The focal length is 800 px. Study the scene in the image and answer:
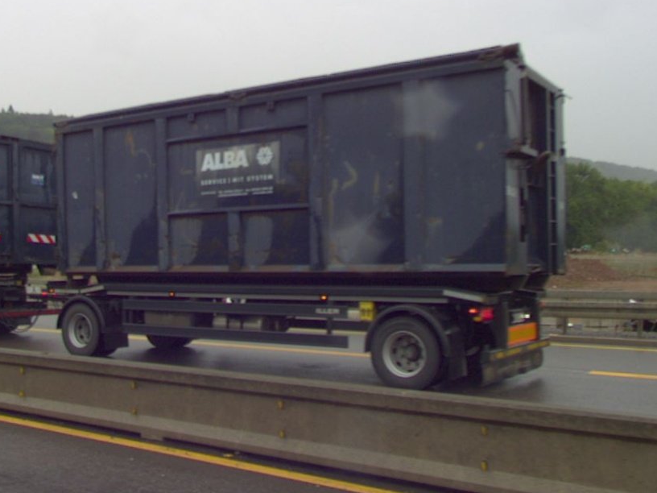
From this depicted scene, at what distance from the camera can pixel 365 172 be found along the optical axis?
9.77 meters

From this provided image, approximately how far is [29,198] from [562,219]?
9.39 metres

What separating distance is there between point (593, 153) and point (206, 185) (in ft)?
15.5

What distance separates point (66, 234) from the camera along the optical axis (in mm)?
14817

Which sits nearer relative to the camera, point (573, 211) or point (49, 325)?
point (573, 211)

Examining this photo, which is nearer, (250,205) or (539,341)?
(539,341)

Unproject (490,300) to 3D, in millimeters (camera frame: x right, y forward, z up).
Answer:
(1726, 9128, -571)

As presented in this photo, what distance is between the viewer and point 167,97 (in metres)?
11.0

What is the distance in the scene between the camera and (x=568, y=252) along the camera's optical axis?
340 inches

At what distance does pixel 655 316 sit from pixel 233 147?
9.09 m

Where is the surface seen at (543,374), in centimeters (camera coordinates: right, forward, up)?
(214, 860, -125)

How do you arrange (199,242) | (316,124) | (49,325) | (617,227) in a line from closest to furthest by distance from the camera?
(617,227) < (316,124) < (199,242) < (49,325)

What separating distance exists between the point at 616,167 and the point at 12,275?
34.6 feet

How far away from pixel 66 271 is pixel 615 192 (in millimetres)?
10207

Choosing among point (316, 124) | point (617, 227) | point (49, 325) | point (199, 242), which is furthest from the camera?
point (49, 325)

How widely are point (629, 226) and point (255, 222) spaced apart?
437cm

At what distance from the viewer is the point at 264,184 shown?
34.2 ft

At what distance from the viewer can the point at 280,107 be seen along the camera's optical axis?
10.2 m

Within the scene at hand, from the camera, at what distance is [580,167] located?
28.4ft

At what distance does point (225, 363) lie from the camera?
11165 mm

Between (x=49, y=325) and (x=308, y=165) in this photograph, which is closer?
(x=308, y=165)

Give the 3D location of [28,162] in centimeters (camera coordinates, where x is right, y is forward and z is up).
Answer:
(-544, 1400, 150)

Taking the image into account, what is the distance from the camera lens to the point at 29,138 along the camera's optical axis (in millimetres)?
14027
